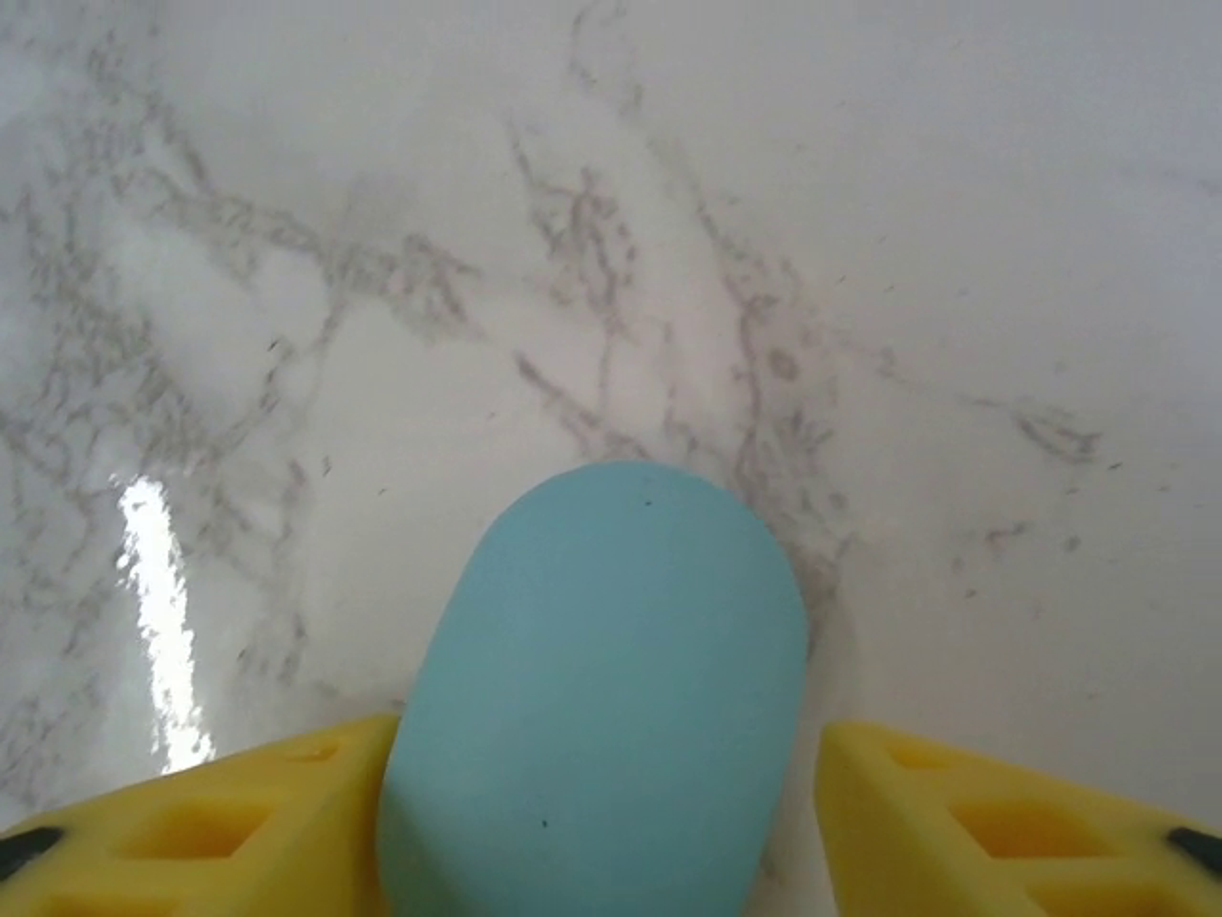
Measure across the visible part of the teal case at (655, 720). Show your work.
Physical span ≈ 4.0 cm
Opposite edges: (424, 665), (788, 753)
Span in the image = sqrt((788 - 424)^2 + (753 - 665)^2) = 374 px
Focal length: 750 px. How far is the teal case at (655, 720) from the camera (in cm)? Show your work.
Depth = focal length * physical span / span in the image = 750 * 4.0 / 374 = 8.0 cm
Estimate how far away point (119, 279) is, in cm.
11.6
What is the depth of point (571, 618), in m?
0.078
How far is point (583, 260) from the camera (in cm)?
12.1
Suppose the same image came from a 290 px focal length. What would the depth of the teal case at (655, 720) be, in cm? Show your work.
Depth = focal length * physical span / span in the image = 290 * 4.0 / 374 = 3.1 cm
